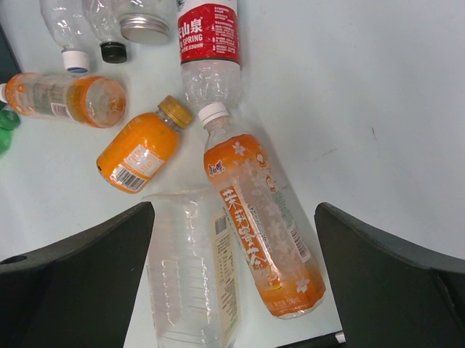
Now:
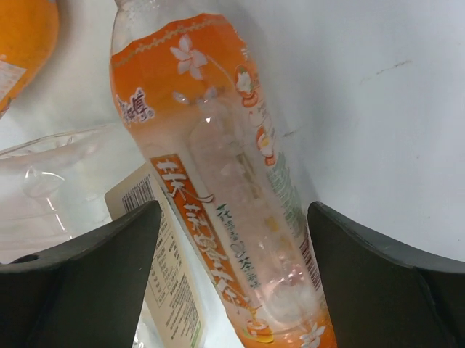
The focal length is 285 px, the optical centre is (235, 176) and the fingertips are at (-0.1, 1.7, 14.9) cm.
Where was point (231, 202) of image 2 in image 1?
[256, 206]
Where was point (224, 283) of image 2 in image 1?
[254, 256]
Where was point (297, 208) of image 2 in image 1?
[289, 215]
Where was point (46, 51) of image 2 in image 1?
[172, 153]
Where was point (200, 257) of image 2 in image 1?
[241, 246]
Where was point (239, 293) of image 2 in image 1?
[262, 258]
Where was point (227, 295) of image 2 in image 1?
[256, 265]
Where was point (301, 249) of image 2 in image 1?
[292, 233]
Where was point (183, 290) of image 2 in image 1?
[231, 287]
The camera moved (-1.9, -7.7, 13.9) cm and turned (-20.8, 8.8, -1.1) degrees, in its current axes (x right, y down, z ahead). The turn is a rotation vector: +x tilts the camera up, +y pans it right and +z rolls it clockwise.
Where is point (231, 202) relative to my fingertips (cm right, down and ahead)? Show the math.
In image 1: (256, 206)
Lens distortion: small
Corrected for the turn = (256, 206) rotated by (20.8, -8.8, 1.1) degrees = (212, 101)
Parallax in y = 101 - 202 = -101 px
Pixels from centre = 101 - 176 = -75 px
Depth = (focal length * move down - pixels from centre * move ahead) / parallax = (285 * (-7.7) - (-75) * 13.9) / (-101) = (-2194.5 - (-1042.5)) / (-101) = -1152 / (-101) = 11.4 cm
Right of the camera = (x - centre x) * depth / focal length = (231 - 235) * 11.4 / 285 = -0.2 cm
Down from the camera = (y - centre y) * depth / focal length = (202 - 176) * 11.4 / 285 = 1.0 cm
From the fingertips = (right, down, depth) - fingertips = (-0.2, 1.0, 11.4) - (-0.1, 1.7, 14.9) = (-0.1, -0.7, -3.5) cm
Would closing now pinch that exact spot? no
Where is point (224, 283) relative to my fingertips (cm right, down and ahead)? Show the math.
In image 1: (254, 256)
Lens distortion: small
Corrected for the turn = (254, 256) rotated by (20.8, -8.8, 1.1) degrees = (209, 150)
Parallax in y = 150 - 283 = -133 px
Pixels from centre = 150 - 176 = -26 px
Depth = (focal length * move down - pixels from centre * move ahead) / parallax = (285 * (-7.7) - (-26) * 13.9) / (-133) = (-2194.5 - (-361.4)) / (-133) = -1833.1 / (-133) = 13.8 cm
Right of the camera = (x - centre x) * depth / focal length = (224 - 235) * 13.8 / 285 = -0.5 cm
Down from the camera = (y - centre y) * depth / focal length = (283 - 176) * 13.8 / 285 = 5.2 cm
From the fingertips = (right, down, depth) - fingertips = (-0.5, 5.2, 13.8) - (-0.1, 1.7, 14.9) = (-0.4, 3.5, -1.1) cm
Would closing now pinch that exact spot? maybe
